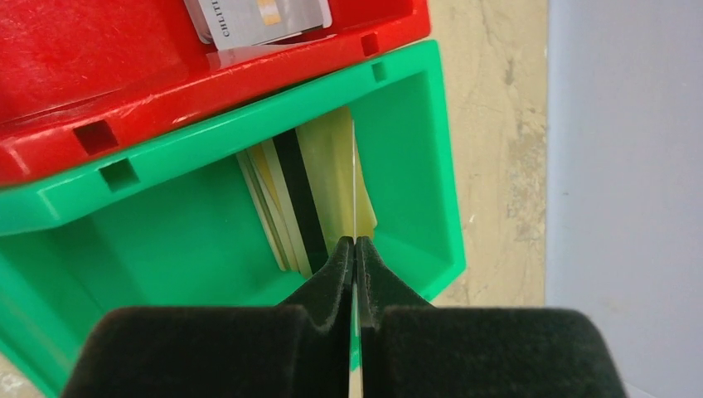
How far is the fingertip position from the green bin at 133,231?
3.9in.
